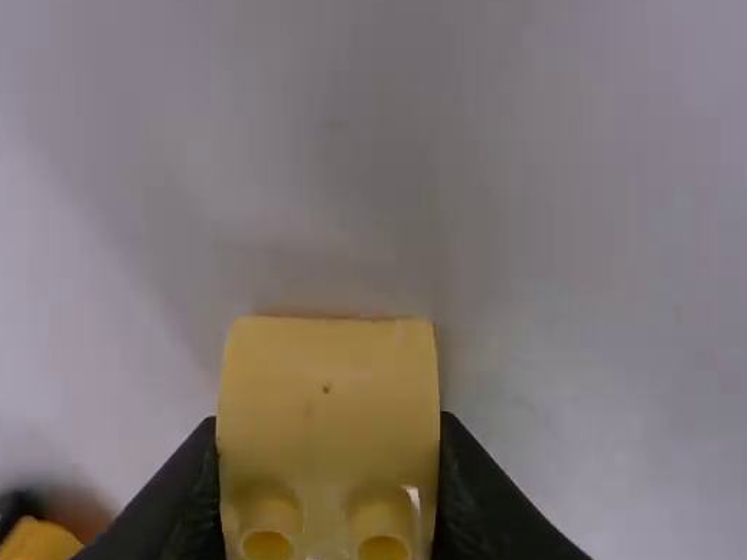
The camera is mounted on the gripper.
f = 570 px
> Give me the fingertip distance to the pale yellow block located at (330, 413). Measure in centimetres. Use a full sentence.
The distance separating the pale yellow block located at (330, 413) from the fingertips is 1.8 cm.
